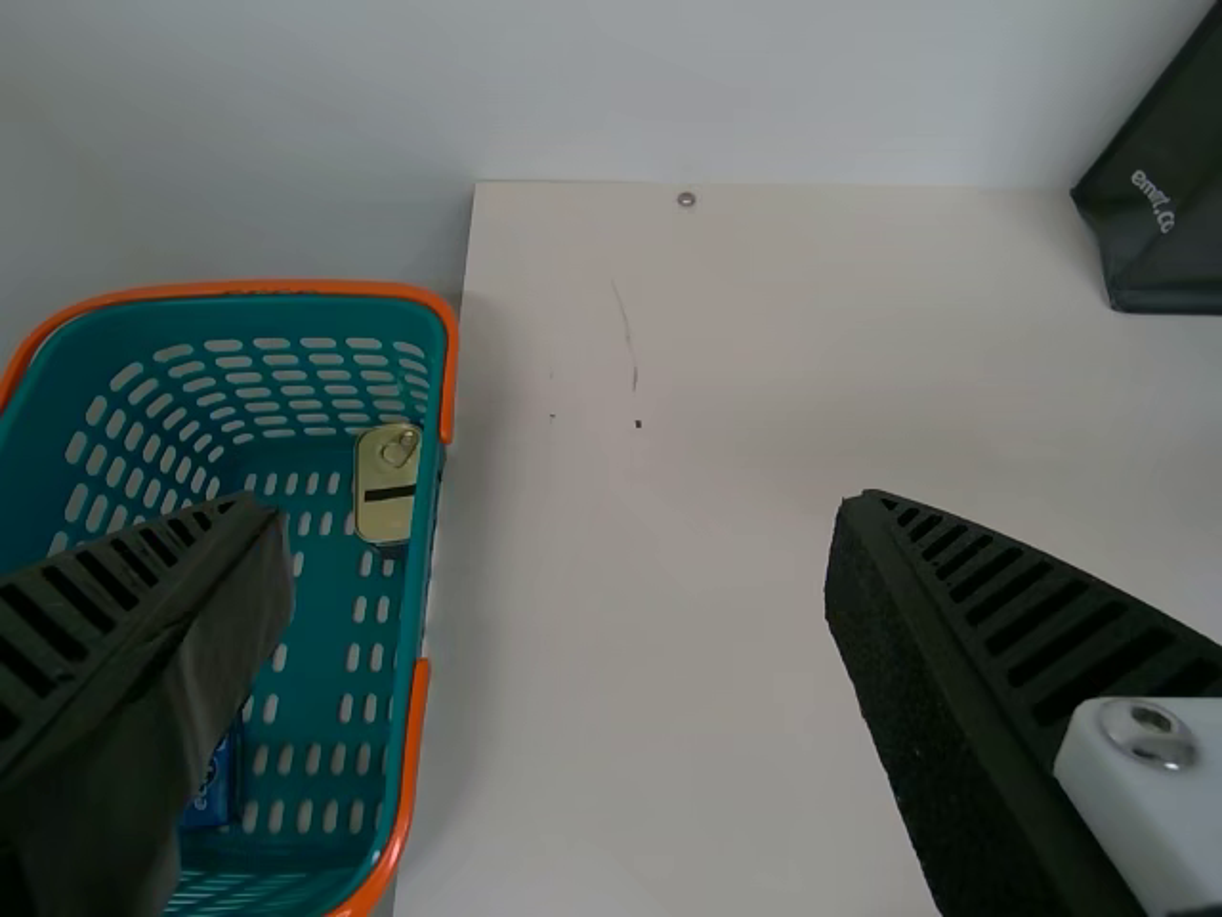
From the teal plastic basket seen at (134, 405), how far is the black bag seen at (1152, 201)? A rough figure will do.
29 inches

